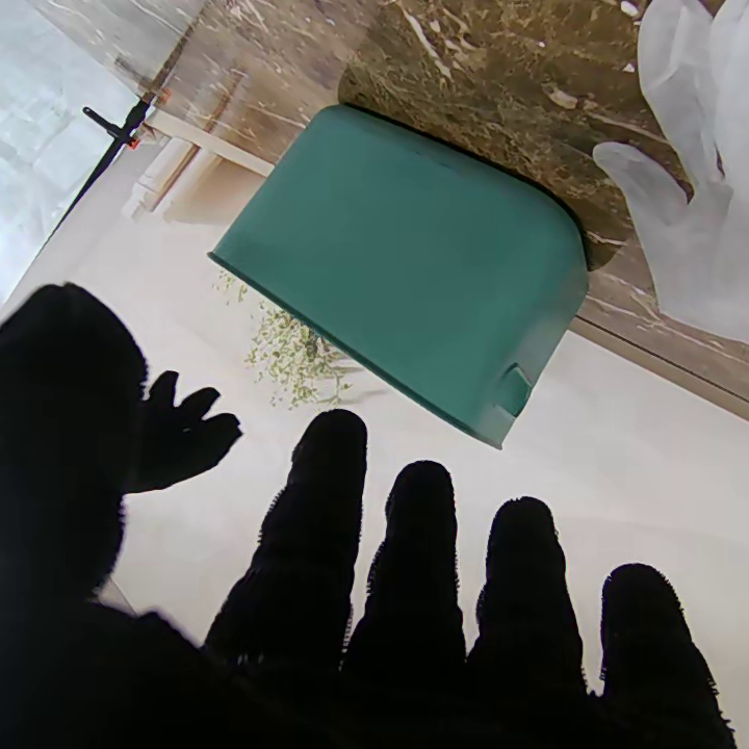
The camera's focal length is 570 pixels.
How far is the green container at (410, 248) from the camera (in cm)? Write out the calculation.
Real span: about 14.3 cm
Edges: (351, 356), (483, 163)
Span in pixels = sqrt((483 - 351)^2 + (356 - 163)^2) = 234 px
Depth = focal length * real span / span in pixels = 570 * 14.3 / 234 = 34.8 cm
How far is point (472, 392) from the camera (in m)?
0.340
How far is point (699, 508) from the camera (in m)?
0.543
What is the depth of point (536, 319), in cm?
35.8
